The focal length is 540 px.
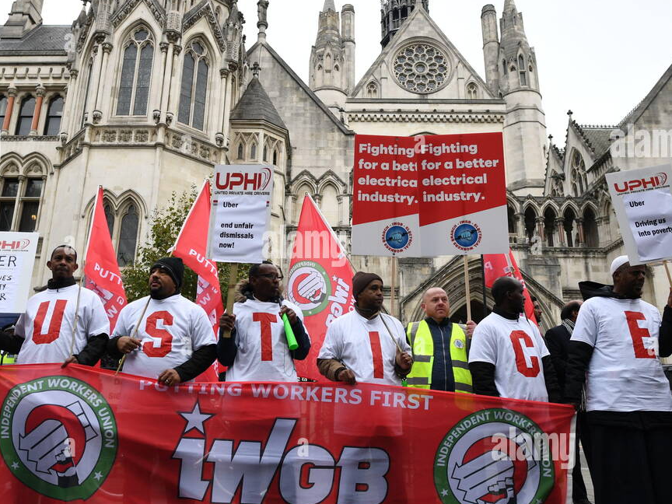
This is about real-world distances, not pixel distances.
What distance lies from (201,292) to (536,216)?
1773 cm

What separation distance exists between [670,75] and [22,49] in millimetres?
29756

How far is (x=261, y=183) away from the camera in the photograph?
5.01 metres

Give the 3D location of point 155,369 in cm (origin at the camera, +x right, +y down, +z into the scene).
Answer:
(-140, 91, 410)

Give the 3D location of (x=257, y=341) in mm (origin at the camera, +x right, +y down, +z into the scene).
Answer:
(-632, 724, 4315)

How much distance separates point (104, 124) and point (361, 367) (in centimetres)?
1760

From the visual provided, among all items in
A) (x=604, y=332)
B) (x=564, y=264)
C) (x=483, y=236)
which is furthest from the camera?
(x=564, y=264)

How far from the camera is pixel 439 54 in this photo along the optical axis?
37779 millimetres

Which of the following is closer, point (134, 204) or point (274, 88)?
point (134, 204)

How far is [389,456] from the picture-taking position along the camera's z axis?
4.08m

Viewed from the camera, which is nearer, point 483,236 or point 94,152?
point 483,236

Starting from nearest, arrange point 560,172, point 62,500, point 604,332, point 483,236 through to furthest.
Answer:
1. point 62,500
2. point 604,332
3. point 483,236
4. point 560,172

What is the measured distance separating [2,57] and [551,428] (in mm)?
27123

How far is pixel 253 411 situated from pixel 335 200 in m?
19.9

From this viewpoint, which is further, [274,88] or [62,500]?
[274,88]

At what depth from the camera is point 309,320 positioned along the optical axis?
9475 mm

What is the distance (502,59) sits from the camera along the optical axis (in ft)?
118

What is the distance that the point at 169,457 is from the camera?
3900mm

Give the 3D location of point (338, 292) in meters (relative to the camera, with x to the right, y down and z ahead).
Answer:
(0.04, 0.73, 9.78)

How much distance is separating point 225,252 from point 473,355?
2.28 metres

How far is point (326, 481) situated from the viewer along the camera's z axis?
13.0ft

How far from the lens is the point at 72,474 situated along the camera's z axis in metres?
3.78

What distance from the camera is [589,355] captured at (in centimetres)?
438
